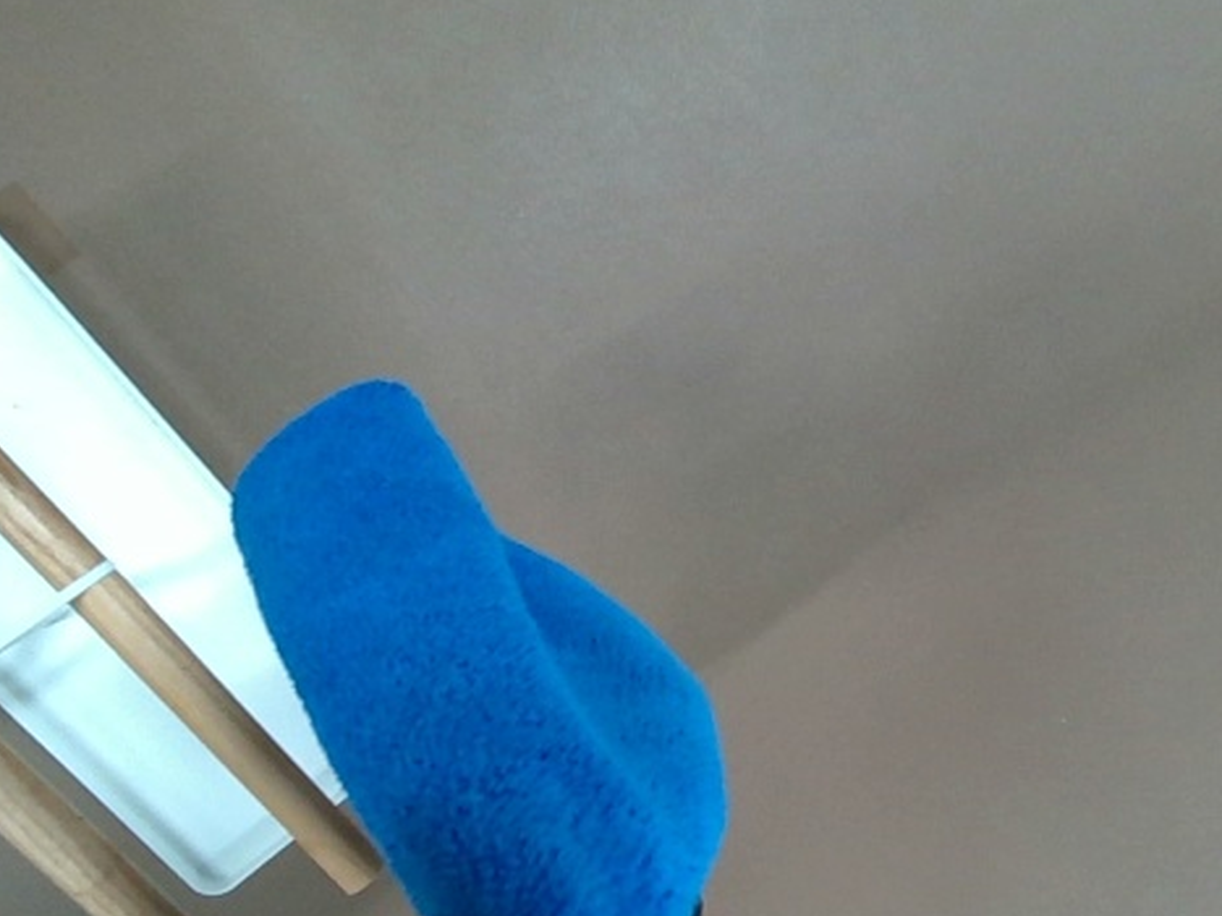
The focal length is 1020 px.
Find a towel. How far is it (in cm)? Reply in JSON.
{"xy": [514, 736], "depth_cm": 12.8}
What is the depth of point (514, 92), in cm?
39.7
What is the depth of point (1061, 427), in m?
0.49
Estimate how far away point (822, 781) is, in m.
0.47
